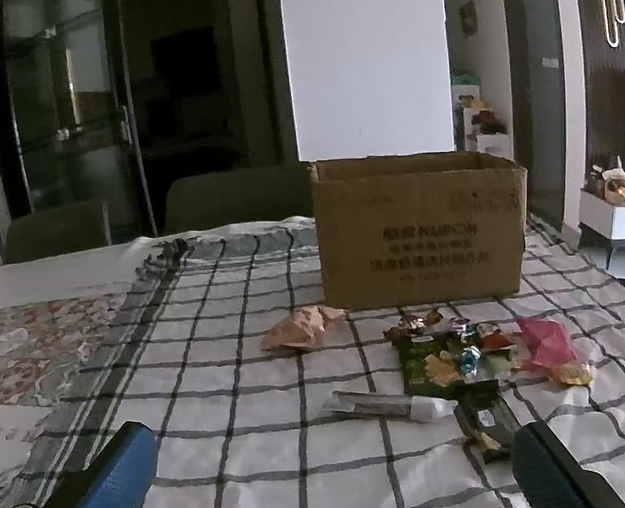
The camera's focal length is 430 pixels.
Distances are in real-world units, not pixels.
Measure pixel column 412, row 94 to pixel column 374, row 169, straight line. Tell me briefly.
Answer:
About 1104 millimetres apart.
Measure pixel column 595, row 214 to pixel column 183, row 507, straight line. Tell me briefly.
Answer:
About 2607 millimetres apart.
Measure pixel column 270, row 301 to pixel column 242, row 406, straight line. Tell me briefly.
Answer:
About 199 millimetres apart.
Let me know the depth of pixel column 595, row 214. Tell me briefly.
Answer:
2135 millimetres.
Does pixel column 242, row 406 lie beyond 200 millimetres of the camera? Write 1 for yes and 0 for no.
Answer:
1
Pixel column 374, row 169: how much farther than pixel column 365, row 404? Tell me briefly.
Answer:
Something like 244 millimetres.
